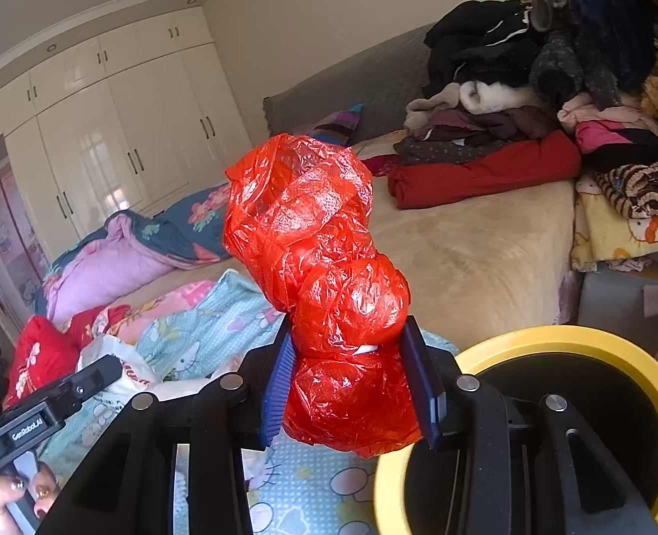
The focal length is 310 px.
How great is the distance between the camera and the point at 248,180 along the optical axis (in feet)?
0.389

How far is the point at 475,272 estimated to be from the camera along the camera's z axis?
1.411 ft

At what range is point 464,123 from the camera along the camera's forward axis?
2.365 ft

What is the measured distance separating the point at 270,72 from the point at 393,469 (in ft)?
9.058

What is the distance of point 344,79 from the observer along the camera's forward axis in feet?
5.041

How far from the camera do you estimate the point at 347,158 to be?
0.122 metres

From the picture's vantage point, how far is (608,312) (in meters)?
0.478

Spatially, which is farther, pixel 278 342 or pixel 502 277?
pixel 502 277

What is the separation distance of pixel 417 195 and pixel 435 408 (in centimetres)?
71.4

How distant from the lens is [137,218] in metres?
1.217

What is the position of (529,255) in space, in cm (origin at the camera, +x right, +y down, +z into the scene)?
(33.9, -1.5, 43.9)

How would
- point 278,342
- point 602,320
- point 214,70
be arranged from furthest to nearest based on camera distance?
point 214,70 → point 602,320 → point 278,342

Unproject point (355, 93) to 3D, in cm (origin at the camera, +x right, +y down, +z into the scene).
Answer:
(13.9, -97.2, 151.1)

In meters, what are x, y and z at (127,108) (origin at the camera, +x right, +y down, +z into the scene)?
(-1.916, -1.426, 2.114)

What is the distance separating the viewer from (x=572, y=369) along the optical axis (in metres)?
0.219

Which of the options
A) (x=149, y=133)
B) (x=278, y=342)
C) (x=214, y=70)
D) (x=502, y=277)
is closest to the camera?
(x=278, y=342)

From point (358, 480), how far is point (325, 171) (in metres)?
0.271

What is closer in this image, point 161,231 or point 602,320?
point 602,320

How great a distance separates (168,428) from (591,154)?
84.4 centimetres

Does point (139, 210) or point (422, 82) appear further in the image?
point (139, 210)

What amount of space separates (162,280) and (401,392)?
117.9 cm

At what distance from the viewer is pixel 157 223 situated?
1.157 metres

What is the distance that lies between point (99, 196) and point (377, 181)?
2489 millimetres
